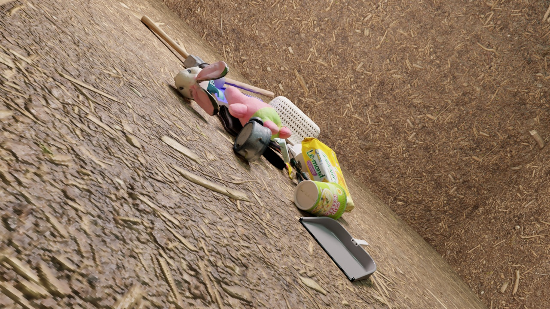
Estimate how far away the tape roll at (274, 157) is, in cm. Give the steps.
Edges: (265, 148), (285, 167)
Physical span parallel to the image plane ≈ 7.8 cm
Apparent span = √((285 − 265)² + (167 − 148)²) = 28 px
Focal length ≈ 390 px
Distance from the camera = focal length × physical span / apparent span = 390 × 7.8 / 28 = 108.6 cm
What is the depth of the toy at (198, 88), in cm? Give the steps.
Edges: (212, 63), (212, 115)
Physical span parallel to the image plane ≈ 13.1 cm
Apparent span = 115 − 63 = 52 px
Distance from the camera = focal length × physical span / apparent span = 390 × 13.1 / 52 = 98.2 cm
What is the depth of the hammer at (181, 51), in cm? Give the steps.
Edges: (140, 20), (198, 65)
Physical span parallel to the image plane ≈ 25.7 cm
Apparent span = √((198 − 140)² + (65 − 20)²) = 73 px
Distance from the camera = focal length × physical span / apparent span = 390 × 25.7 / 73 = 137.3 cm
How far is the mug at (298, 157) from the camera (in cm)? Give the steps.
Edges: (296, 143), (303, 172)
Physical span parallel to the image plane ≈ 9.9 cm
Apparent span = √((303 − 296)² + (172 − 143)²) = 30 px
Distance from the camera = focal length × physical span / apparent span = 390 × 9.9 / 30 = 128.7 cm
